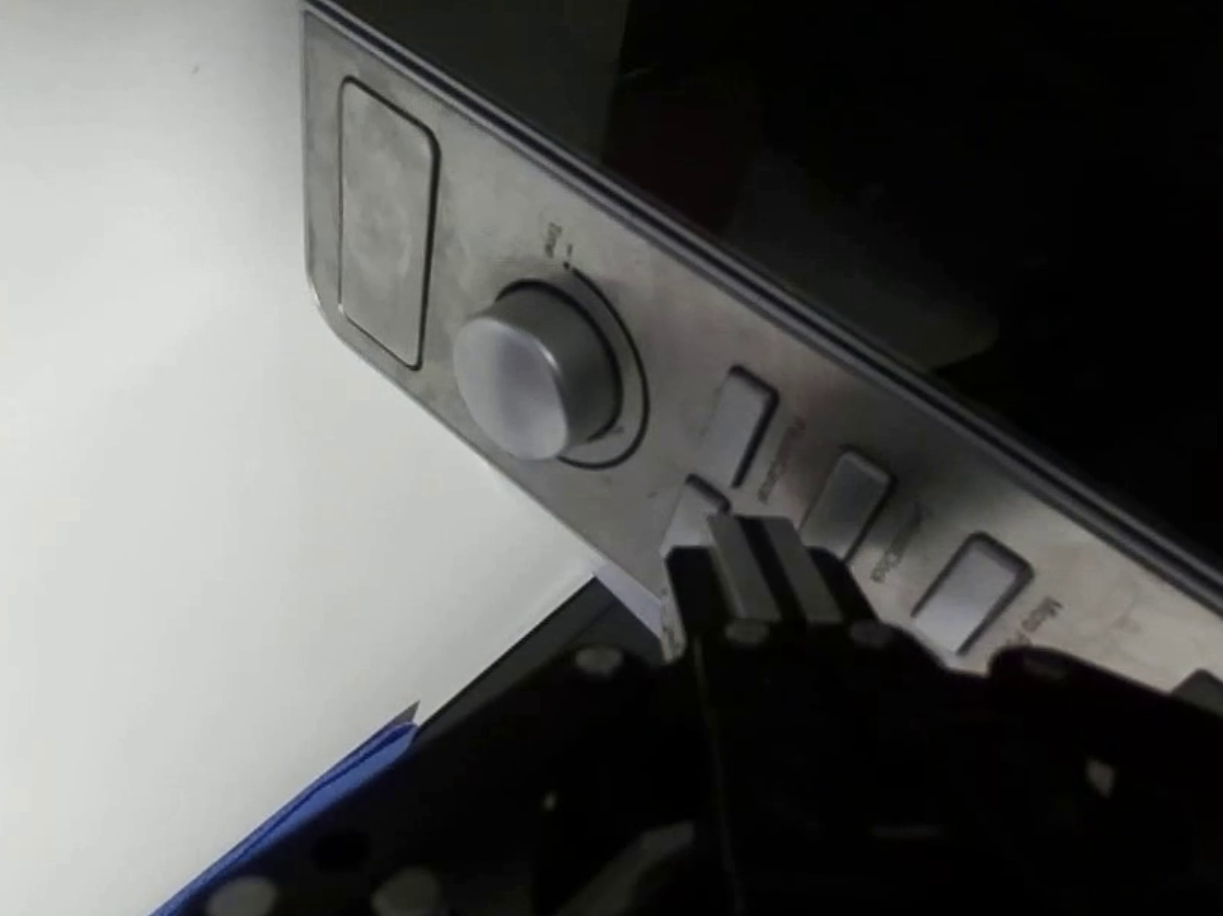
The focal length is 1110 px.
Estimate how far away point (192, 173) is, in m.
0.235
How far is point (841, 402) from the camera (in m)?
0.166
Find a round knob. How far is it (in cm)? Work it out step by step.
Location: (534, 352)
Endpoints: (488, 308), (584, 442)
Size in pixels = sqrt((584 - 488)^2 + (442 - 308)^2) = 165 px
Real size ≈ 3.0 cm
Distance = focal length * real size / size in pixels = 1110 * 3.0 / 165 = 20.2 cm
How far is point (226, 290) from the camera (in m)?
0.264
